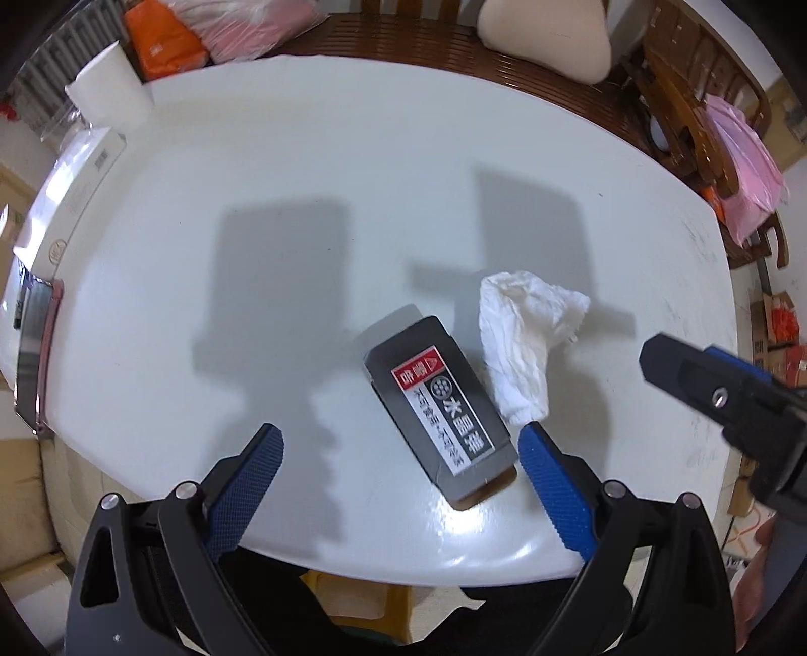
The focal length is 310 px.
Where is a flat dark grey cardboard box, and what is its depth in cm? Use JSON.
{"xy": [441, 408], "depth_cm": 16.4}
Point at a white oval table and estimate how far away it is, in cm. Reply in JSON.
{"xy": [352, 167], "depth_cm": 21.1}
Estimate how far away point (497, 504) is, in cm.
17.7
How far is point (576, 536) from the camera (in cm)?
6.2
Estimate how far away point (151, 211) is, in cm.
19.3
